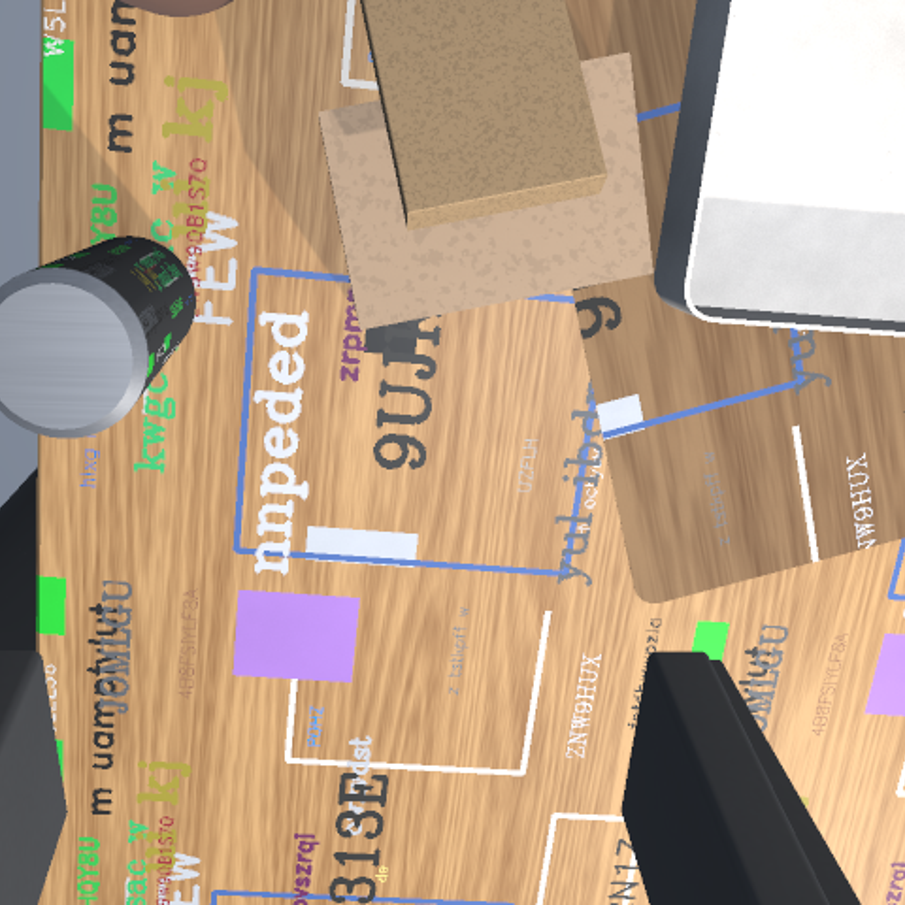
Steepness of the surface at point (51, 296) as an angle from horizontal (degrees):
0
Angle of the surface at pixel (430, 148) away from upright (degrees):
63
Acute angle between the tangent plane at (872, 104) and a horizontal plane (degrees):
0
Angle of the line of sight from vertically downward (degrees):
18
